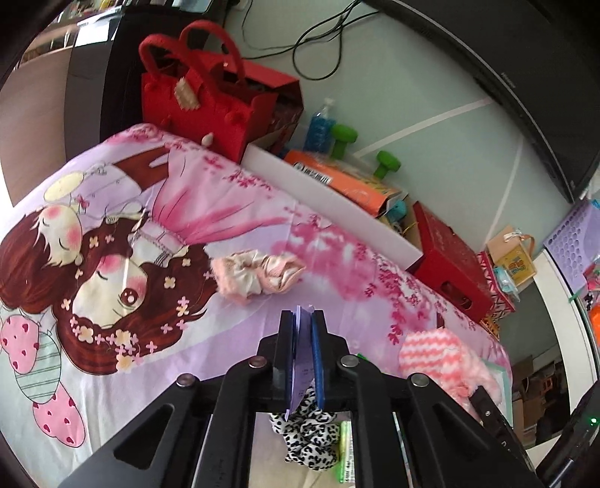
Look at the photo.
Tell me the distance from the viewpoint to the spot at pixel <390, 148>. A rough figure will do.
Looks like 23 in.
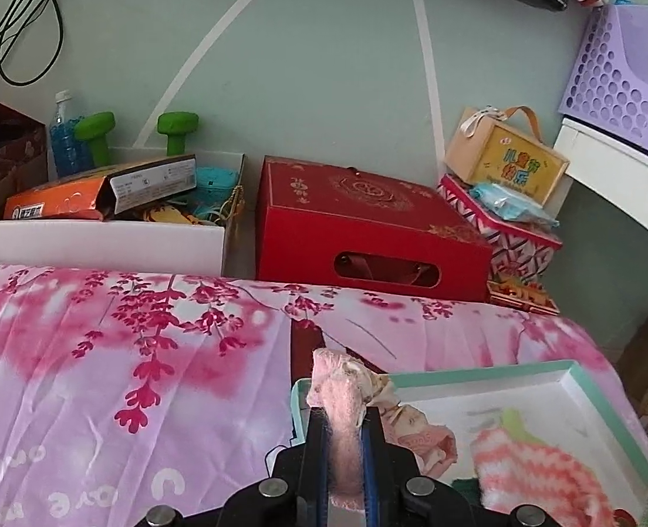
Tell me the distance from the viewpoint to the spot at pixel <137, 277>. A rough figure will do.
Looks like 13 in.
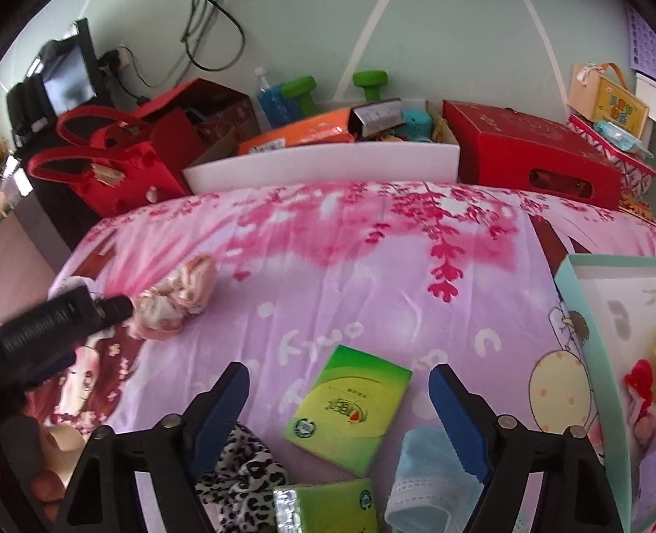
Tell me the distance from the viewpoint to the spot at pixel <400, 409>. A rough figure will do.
Looks like 5 in.
